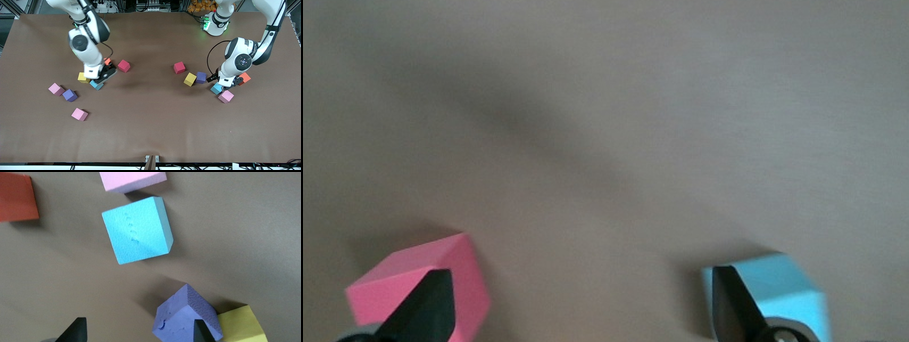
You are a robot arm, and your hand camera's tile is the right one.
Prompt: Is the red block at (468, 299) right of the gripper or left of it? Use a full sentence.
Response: Compared with the jaws, the red block at (468, 299) is off to the left.

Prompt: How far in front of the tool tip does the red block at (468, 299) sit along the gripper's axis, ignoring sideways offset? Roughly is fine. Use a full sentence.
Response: The fingertips would come level with the red block at (468, 299) after a forward move of 5 inches.

